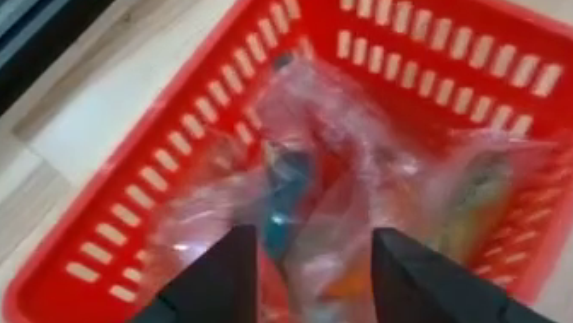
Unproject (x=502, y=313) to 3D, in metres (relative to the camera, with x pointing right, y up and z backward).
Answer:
(0.027, -0.019, -0.071)

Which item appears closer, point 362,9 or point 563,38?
point 563,38

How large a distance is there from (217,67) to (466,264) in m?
0.099

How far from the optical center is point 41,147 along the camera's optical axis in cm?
22.9

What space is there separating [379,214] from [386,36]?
6.3 cm

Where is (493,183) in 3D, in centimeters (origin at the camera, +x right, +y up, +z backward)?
(6.3, -0.7, -17.2)

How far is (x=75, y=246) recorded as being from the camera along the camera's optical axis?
0.512ft

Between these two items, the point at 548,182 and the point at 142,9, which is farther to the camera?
the point at 142,9

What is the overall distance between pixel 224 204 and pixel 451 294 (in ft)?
0.344

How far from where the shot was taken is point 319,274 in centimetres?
15.0

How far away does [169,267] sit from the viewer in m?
0.178

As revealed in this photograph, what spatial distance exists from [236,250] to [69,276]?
3.45 inches

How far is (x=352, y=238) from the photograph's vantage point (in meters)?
0.156

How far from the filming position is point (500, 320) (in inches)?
2.72

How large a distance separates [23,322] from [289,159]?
89 millimetres

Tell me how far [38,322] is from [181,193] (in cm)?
5.6

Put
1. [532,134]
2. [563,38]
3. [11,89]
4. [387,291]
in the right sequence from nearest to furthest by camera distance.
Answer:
[387,291] → [563,38] → [532,134] → [11,89]

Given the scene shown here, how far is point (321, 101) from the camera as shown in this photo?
186 millimetres

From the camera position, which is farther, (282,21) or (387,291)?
(282,21)

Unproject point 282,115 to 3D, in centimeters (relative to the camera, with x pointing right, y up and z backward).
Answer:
(-0.2, 1.5, -18.6)

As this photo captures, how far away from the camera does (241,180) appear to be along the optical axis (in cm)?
17.7

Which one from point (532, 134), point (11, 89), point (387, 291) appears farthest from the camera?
point (11, 89)

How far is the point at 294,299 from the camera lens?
151 mm
